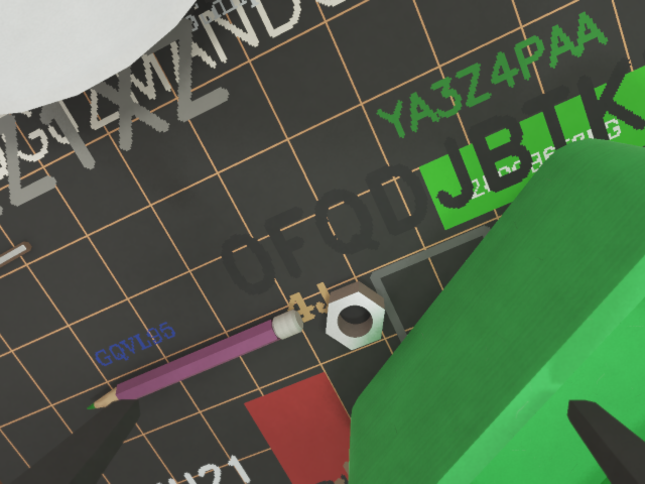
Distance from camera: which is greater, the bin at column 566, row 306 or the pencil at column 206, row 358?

pencil

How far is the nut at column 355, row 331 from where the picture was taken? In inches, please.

6.7

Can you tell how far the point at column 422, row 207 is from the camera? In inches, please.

6.3

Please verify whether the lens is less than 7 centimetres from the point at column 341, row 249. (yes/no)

No

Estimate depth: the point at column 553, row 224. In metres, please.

0.125

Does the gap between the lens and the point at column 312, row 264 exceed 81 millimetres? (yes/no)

Yes

